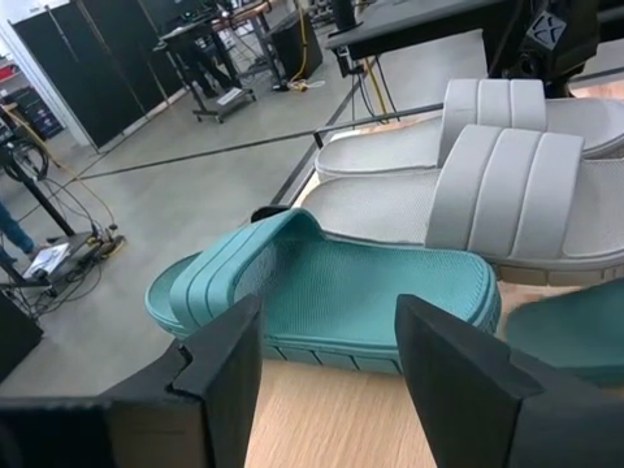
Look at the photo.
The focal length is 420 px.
Supposing the image were spun a quarter turn four times, would the teal slide near x=328, y=284 lie to the right or left of the grey slide near x=570, y=220?
Options: left | right
left
If the grey slide near x=570, y=220 were pushed directly away from the centre of the photo, which way would it move in the image, right or left?
Options: right | left
right
